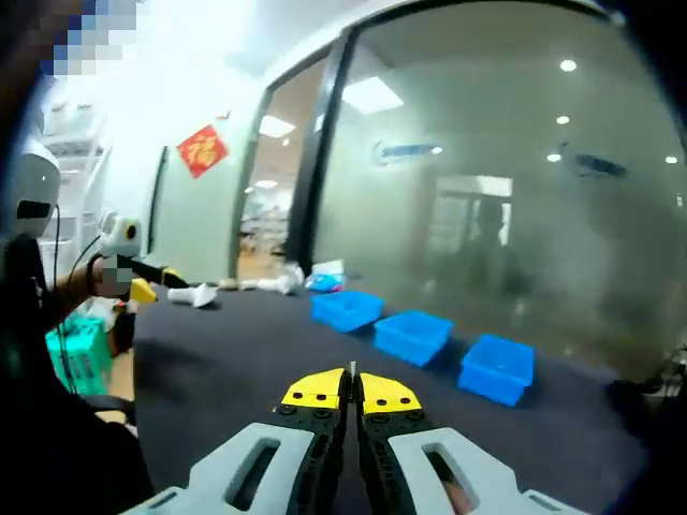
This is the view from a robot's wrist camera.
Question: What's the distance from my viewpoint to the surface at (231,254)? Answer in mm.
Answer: 1660 mm

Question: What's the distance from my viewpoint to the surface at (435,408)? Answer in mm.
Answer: 253 mm

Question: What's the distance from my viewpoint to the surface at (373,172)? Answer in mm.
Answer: 791 mm

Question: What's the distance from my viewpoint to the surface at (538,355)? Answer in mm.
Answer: 396 mm

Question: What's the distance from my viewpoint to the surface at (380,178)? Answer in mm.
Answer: 767 mm

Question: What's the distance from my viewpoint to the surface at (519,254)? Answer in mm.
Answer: 478 mm

